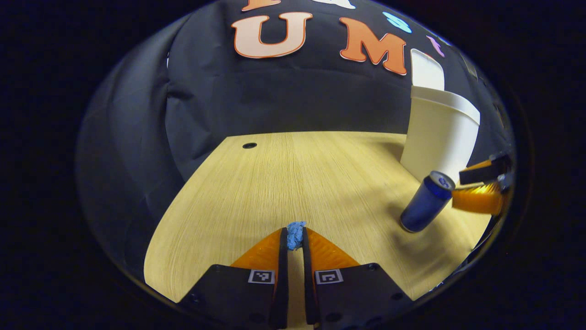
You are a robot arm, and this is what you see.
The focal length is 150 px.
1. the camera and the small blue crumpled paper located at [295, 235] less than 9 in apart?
Yes.
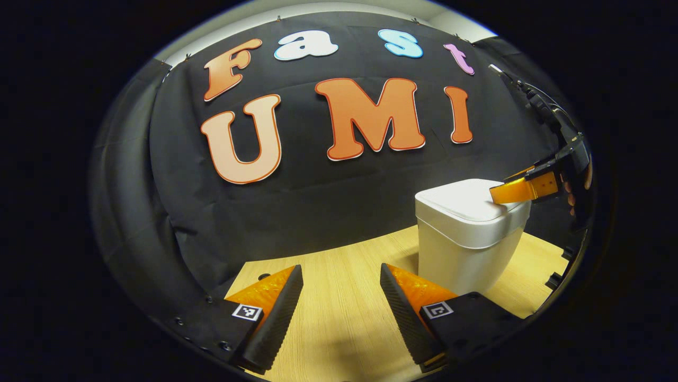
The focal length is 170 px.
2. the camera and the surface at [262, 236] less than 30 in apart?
Yes.
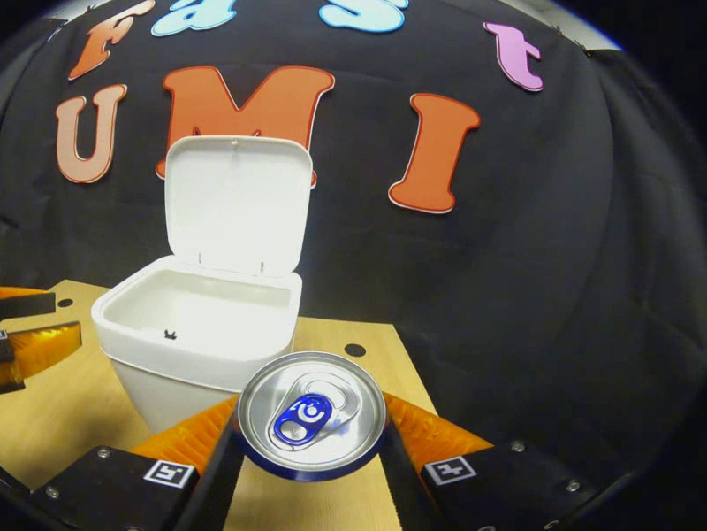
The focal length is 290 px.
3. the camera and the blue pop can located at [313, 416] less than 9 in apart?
Yes.
